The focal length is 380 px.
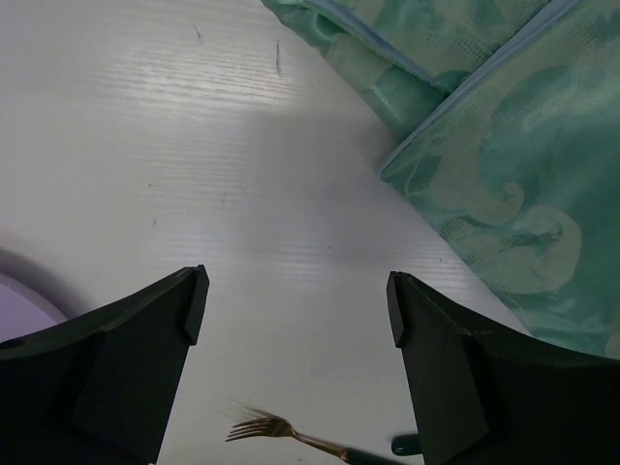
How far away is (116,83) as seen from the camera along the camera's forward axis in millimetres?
218

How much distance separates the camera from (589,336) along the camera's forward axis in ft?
0.91

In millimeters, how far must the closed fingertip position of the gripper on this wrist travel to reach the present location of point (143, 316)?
61

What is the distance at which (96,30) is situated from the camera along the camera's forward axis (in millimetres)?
207

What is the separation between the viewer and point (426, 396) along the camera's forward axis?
10.8 cm

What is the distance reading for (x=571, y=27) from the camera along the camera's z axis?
0.658 ft

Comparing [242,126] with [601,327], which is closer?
[242,126]

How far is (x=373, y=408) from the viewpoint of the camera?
317 millimetres

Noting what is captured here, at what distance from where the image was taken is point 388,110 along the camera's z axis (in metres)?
0.22

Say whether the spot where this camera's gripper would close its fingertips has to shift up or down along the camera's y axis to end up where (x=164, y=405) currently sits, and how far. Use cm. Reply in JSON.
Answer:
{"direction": "down", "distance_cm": 3.6}

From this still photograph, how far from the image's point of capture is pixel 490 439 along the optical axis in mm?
70

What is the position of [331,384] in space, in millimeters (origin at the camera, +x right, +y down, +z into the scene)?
(18, 120, 307)

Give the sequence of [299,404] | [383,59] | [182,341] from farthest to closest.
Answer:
[299,404], [383,59], [182,341]

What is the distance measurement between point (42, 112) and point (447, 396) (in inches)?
10.23

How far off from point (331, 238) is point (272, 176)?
0.06 metres

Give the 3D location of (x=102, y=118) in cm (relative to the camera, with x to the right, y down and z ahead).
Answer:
(-12.4, -7.0, 22.6)

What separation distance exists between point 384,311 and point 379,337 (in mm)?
24

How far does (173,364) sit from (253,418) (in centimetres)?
22.9

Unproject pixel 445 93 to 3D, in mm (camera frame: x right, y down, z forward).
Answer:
(77, -81, 215)

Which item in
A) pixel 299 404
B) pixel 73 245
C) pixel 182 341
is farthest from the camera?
pixel 299 404

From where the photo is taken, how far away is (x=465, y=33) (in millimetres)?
202

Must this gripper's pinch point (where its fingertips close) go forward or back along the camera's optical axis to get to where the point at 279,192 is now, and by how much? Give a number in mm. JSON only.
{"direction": "forward", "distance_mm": 92}

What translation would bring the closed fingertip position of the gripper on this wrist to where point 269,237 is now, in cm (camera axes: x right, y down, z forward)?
(-2.1, -1.5, 10.6)

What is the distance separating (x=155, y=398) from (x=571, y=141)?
25.4cm

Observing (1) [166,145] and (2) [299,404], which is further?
(2) [299,404]

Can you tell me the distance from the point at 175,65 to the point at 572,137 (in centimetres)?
23.5
